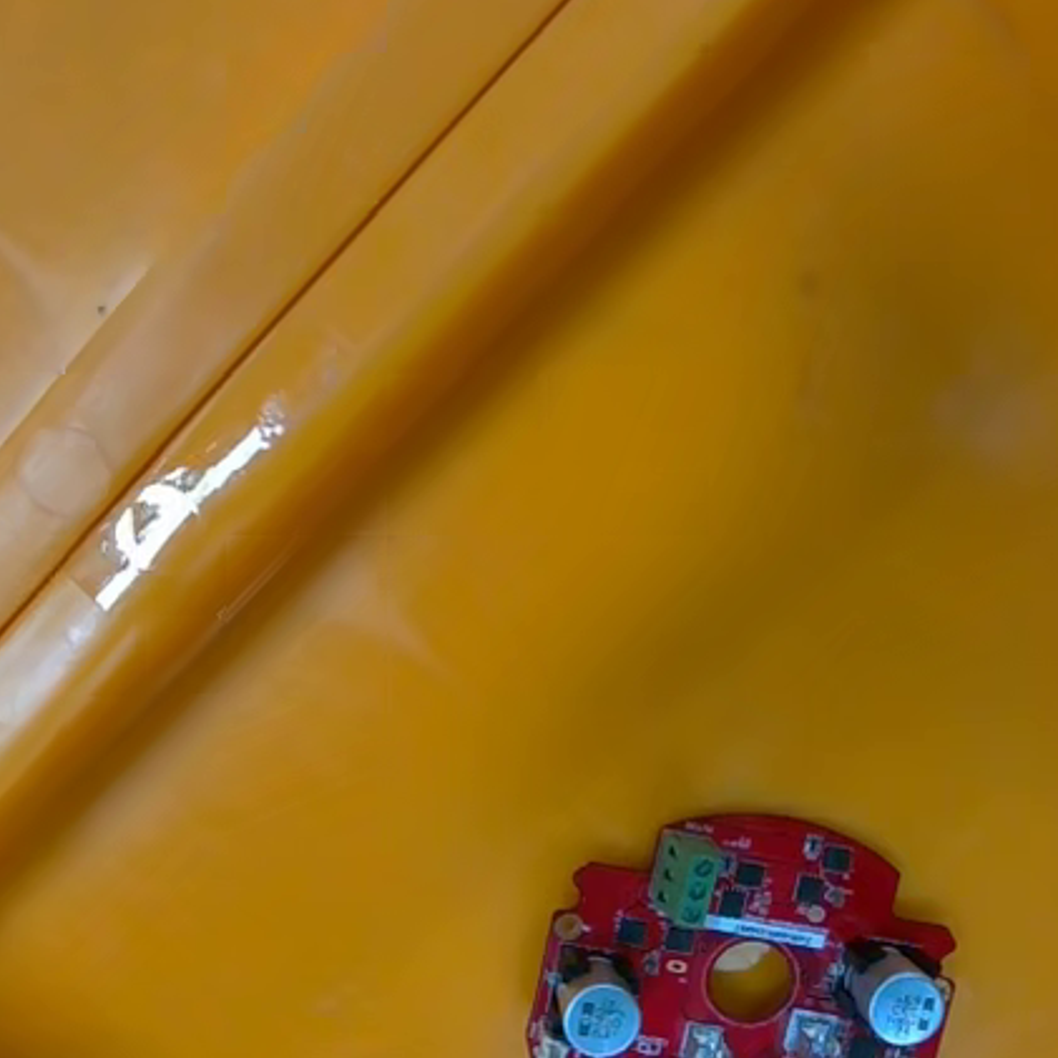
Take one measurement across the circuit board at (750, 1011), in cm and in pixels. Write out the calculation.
Real size ≈ 9.0 cm
Endpoints: (544, 970), (936, 1048)
Size in the image = √((936 − 544)² + (1048 − 970)²) = 400 px
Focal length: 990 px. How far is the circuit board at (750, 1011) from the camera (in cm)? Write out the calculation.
Depth = focal length × real size ÷ size in the image = 990 × 9.0 ÷ 400 = 22.3 cm
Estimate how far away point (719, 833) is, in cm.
21.3
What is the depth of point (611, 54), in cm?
11.6
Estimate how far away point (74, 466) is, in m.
0.131
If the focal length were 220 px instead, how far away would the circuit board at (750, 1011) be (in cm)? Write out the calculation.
Depth = focal length × real size ÷ size in the image = 220 × 9.0 ÷ 400 = 5.0 cm
